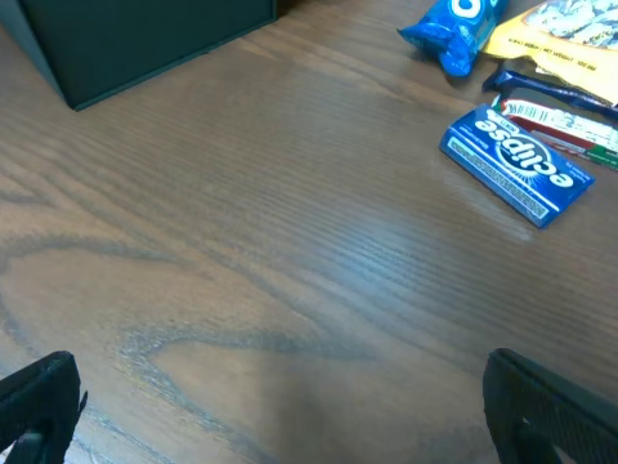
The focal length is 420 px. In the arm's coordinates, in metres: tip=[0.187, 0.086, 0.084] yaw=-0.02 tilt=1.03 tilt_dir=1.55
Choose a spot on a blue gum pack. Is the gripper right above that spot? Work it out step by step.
Blue gum pack: pixel (518, 160)
Spot straight below the gripper: (273, 443)
Gap right in the picture ≈ 0.135 m
Gap up in the picture ≈ 0.141 m
Picture right, in the arm's axes = (cos(yaw), sin(yaw)) = (cos(-0.02), sin(-0.02)) = (1.000, -0.020)
Picture up, in the arm's axes = (-sin(yaw), cos(yaw)) = (0.020, 1.000)
Move = gap right × picture right + gap up × picture up = 0.135 × (1.000, -0.020) + 0.141 × (0.020, 1.000) = (0.138, 0.138) m
Goal = tip + move = (0.187, 0.086) + (0.138, 0.138) = (0.325, 0.224) m
Length of the move = √(0.138² + 0.138²) = 0.195 m
Lined up (within 0.02 m)? 0.195 ≥ 0.02, so no
